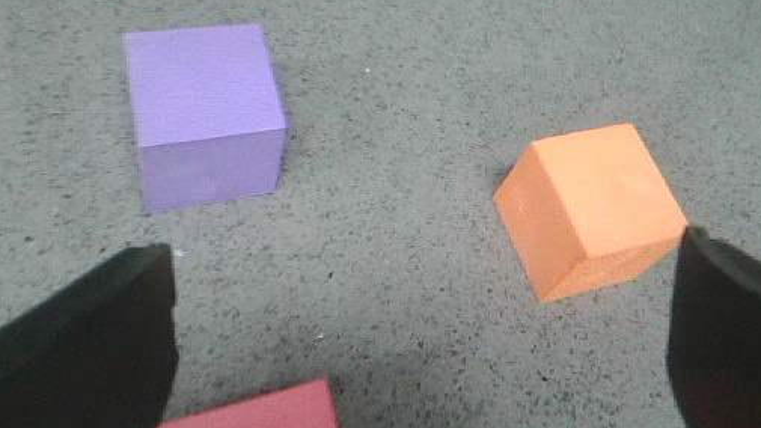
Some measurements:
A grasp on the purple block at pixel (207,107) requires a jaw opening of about 60 millimeters.
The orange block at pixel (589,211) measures 81 millimeters across.
